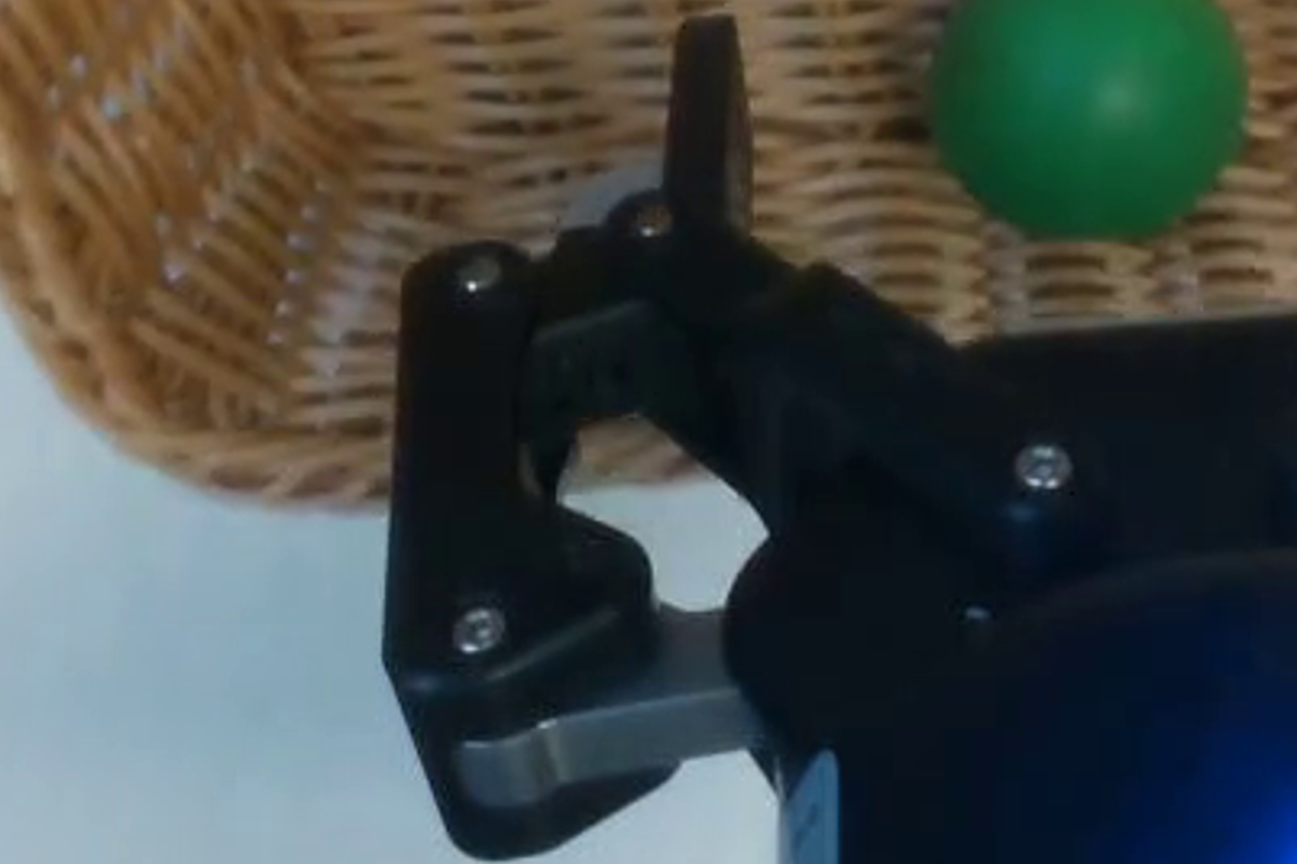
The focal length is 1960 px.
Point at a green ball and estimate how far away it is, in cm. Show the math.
Location: (1088, 66)
Edges: (933, 90), (1246, 90)
Apparent span = 1246 - 933 = 313 px
True span ≈ 4.3 cm
Distance = focal length × true span / apparent span = 1960 × 4.3 / 313 = 26.9 cm
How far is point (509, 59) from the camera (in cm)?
30.1
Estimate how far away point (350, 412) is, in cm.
29.1
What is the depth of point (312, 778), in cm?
40.9
